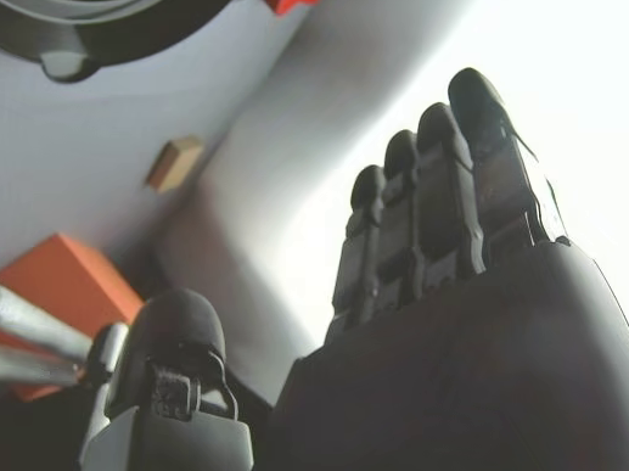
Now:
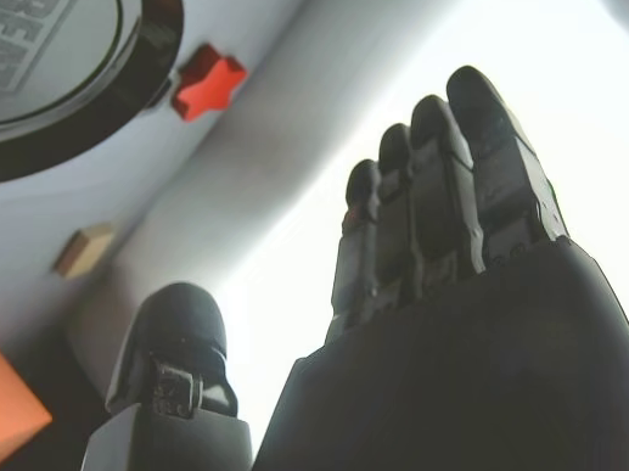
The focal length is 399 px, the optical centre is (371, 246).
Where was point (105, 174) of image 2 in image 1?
[196, 77]
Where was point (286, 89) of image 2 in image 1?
out of view
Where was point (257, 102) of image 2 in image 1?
out of view
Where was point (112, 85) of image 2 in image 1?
out of view
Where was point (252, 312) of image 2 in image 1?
[332, 233]
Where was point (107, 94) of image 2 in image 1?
out of view
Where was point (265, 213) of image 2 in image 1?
[349, 128]
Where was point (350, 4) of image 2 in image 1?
out of view
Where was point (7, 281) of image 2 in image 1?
[107, 189]
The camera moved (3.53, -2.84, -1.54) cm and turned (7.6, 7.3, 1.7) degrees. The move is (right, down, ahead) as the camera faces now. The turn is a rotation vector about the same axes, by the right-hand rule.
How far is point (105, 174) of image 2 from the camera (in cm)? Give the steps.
Same point in image 1: (196, 77)
Lens distortion: small
With the camera's turn undone = (196, 77) rotated by (-7.6, -7.3, -1.7) degrees = (137, 134)
Disparity in y = 134 - 174 = -40 px
Pixels from centre = 134 - 246 = -112 px
Depth = (focal length * move down - pixels from centre * move ahead) / disparity = (399 * (-2.84) - (-112) * (-1.54)) / (-40) = (-1133.16 - 172.48) / (-40) = -1305.64 / (-40) = 32.6 cm
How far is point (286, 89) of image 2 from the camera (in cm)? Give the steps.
Same point in image 1: out of view, so can't triangulate
Depth ~ 37.2 cm
